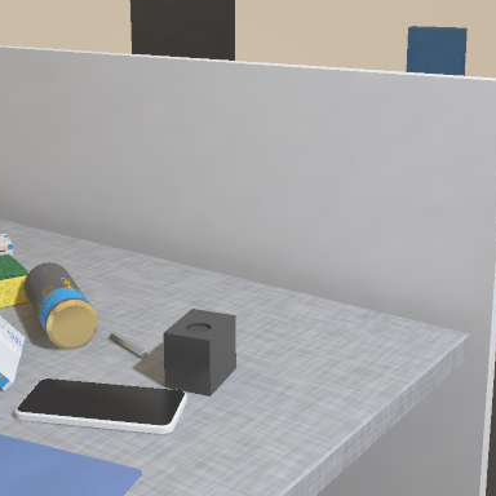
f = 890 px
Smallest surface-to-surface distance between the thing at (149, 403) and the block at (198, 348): 0.012 m
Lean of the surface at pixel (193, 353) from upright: 0°
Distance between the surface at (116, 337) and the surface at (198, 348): 0.146 m
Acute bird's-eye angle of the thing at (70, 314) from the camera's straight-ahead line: 24°
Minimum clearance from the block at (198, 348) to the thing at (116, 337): 0.044 m
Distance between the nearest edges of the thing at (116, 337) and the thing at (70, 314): 0.019 m
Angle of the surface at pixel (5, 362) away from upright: 44°
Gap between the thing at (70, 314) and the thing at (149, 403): 0.071 m
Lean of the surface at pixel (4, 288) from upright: 1°
